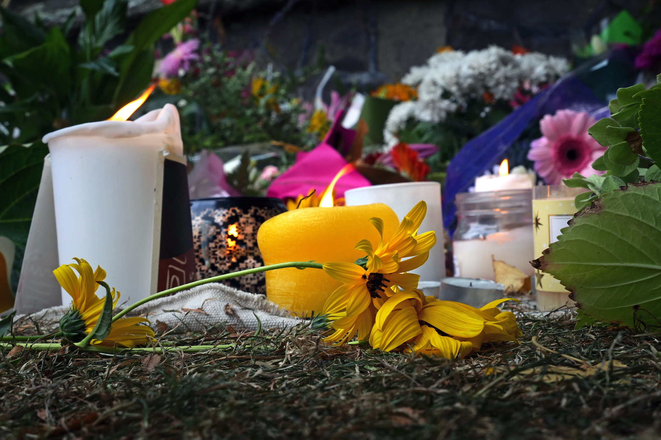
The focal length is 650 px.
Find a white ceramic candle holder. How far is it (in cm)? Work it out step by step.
Pixel: (401, 208)
Edges: (387, 185), (445, 276)
Apparent span = sqrt((445 - 387)^2 + (276 - 185)^2) = 108 px
Actual span ≈ 7.4 cm
Distance from the camera = focal length * actual span / apparent span = 650 * 7.4 / 108 = 44.5 cm
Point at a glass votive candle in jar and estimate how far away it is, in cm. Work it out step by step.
Pixel: (547, 233)
Edges: (547, 310), (554, 185)
Apparent span = sqrt((554 - 547)^2 + (310 - 185)^2) = 125 px
Actual span ≈ 7.3 cm
Distance from the camera = focal length * actual span / apparent span = 650 * 7.3 / 125 = 38.0 cm
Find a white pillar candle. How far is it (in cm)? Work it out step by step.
Pixel: (114, 195)
Edges: (118, 122), (122, 300)
Apparent span = sqrt((122 - 118)^2 + (300 - 122)^2) = 178 px
Actual span ≈ 10.7 cm
Distance from the camera = focal length * actual span / apparent span = 650 * 10.7 / 178 = 39.1 cm
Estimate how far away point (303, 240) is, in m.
0.377
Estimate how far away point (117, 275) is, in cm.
38.7
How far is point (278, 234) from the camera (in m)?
0.385
